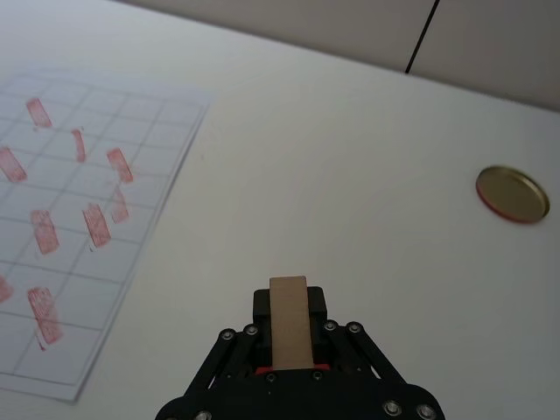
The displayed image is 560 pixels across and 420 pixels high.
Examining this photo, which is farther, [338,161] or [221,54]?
[221,54]

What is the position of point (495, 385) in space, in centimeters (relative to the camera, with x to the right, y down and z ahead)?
(14.3, 11.6, 22.6)

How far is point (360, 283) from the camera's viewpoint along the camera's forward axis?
0.846 feet

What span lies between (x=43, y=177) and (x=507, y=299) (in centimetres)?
38.3

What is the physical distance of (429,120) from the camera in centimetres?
36.6

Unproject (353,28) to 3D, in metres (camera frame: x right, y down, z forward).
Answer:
(0.085, -0.208, 0.392)

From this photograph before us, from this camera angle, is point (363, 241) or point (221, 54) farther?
point (221, 54)

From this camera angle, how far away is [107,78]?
1.166ft

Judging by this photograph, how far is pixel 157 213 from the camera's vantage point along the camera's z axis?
0.901 ft

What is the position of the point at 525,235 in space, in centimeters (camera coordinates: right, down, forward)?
(21.5, 2.3, 29.8)

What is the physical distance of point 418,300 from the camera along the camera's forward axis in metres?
0.255

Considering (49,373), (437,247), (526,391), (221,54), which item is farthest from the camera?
(221,54)

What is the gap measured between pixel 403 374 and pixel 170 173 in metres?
0.236

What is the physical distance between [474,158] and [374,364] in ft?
0.930

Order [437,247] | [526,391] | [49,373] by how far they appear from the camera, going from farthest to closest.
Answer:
[437,247]
[526,391]
[49,373]

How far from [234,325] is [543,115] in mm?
412

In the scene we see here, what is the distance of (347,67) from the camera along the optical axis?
0.403 metres

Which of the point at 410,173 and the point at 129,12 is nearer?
the point at 410,173

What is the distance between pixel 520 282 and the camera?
272mm

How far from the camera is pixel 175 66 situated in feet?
1.232

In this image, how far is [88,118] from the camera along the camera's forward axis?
323 mm

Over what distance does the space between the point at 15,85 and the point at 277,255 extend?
0.313 m

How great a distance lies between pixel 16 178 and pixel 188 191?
0.461ft
